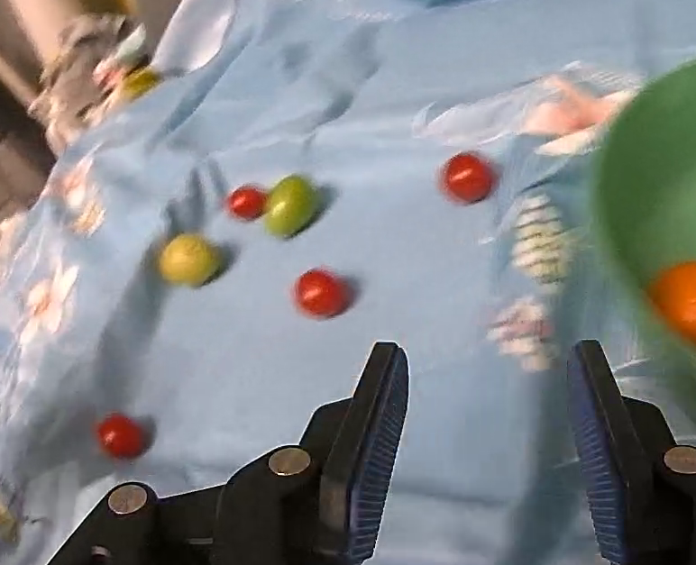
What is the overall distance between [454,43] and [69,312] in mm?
423

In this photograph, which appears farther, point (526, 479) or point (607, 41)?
point (607, 41)

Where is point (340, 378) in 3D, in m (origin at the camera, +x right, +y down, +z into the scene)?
(-0.005, 0.050, 0.285)

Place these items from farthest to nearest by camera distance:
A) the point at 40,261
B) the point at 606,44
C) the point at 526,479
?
the point at 40,261 → the point at 606,44 → the point at 526,479

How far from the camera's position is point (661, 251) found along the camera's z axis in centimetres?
23.5

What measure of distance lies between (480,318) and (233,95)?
1.391ft

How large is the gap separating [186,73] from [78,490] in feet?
2.052

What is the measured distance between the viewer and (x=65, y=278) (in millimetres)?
472

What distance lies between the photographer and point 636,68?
33.1 centimetres

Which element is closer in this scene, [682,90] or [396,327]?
[682,90]

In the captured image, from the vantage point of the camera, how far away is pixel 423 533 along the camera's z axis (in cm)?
18.3

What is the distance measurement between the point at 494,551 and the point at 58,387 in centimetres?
34.6

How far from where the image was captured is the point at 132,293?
1.232 ft

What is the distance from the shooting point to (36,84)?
1.339 meters

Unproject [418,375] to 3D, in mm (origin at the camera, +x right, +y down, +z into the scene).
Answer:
(33, 45, 266)

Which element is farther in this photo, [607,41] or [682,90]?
[607,41]

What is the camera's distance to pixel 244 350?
0.329 meters

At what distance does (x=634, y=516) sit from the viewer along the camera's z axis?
67 millimetres

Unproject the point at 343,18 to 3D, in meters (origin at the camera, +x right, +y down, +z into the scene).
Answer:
(-0.017, -0.305, 0.599)

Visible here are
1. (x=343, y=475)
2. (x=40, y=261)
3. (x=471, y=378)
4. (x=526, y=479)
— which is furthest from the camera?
(x=40, y=261)

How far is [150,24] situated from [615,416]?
864 mm

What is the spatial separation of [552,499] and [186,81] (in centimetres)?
66.7

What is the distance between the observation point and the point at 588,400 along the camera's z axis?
9.3 centimetres
